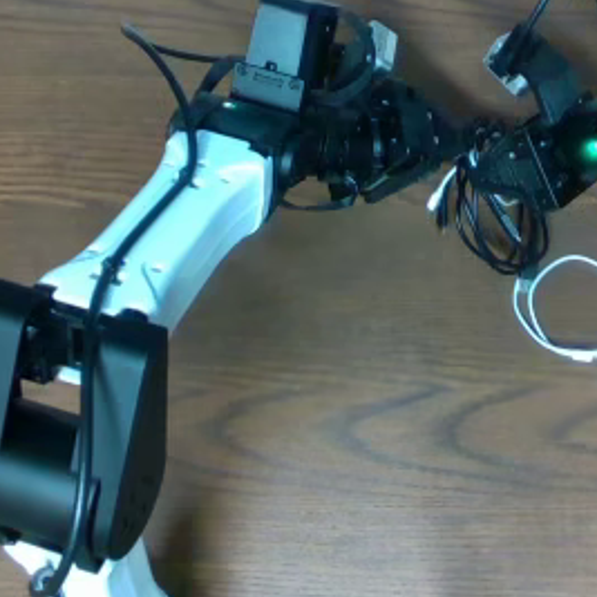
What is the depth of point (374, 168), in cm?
76.9
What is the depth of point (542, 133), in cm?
74.0
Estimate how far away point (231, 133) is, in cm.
62.5
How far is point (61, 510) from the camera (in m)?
0.48
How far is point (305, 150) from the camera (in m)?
0.67
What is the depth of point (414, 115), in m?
0.77
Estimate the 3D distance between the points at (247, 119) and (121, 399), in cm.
23.6
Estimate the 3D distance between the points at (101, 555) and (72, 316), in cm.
11.4
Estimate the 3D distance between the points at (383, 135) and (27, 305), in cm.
35.3
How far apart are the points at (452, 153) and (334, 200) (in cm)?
10.1
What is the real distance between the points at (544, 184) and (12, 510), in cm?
42.6
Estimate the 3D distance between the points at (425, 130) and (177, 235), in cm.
28.3
